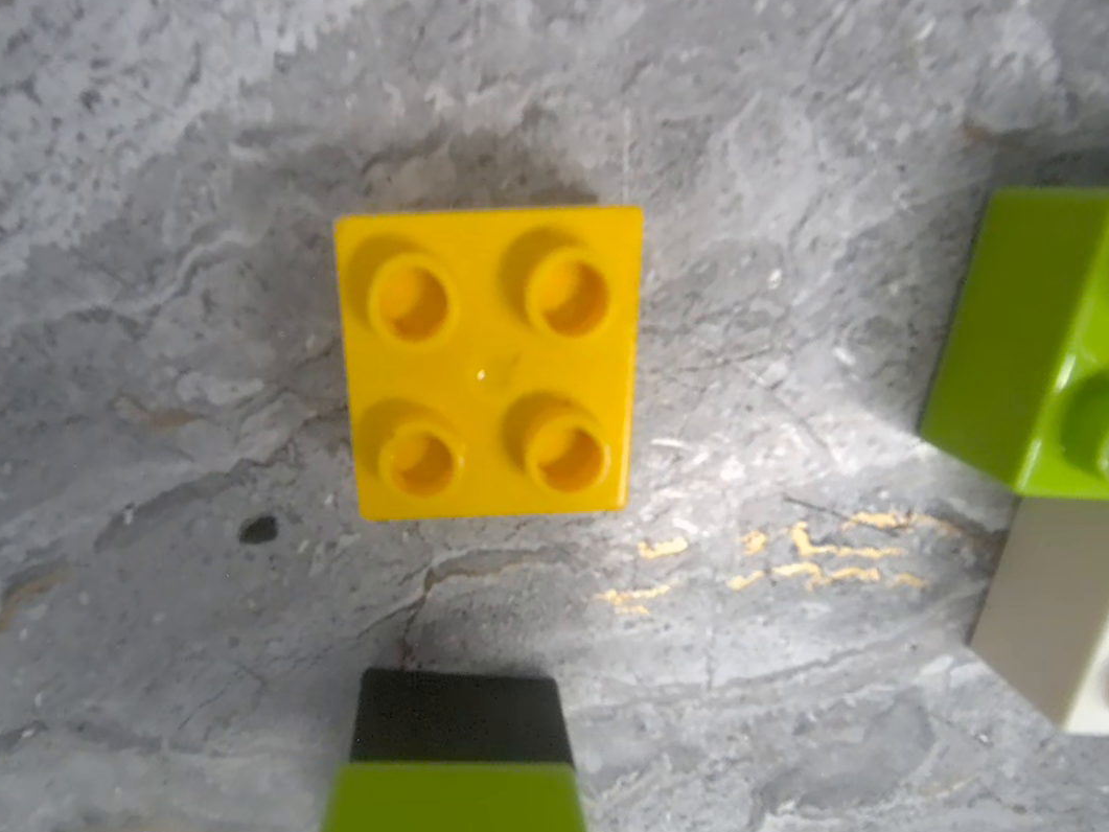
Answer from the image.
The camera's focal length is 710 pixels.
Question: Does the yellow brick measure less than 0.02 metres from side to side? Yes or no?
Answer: no

